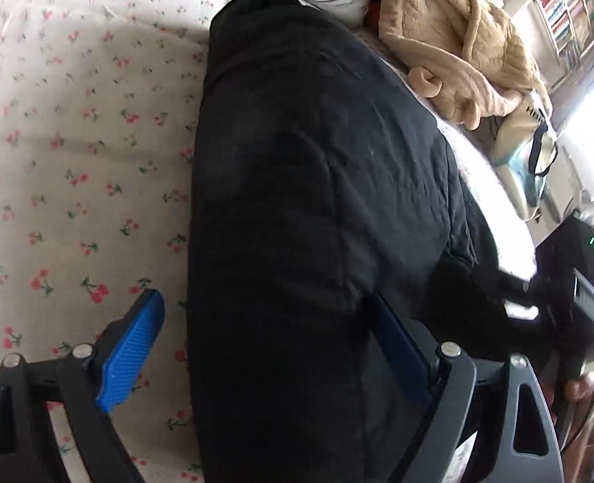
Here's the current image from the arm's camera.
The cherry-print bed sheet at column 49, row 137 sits 0.13m from the camera.
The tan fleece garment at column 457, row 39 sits 0.54m from the camera.
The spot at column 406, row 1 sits 0.48m from the camera.
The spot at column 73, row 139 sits 0.14m from the camera.
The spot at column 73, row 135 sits 0.14m from the camera.
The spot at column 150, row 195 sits 0.16m from the camera.
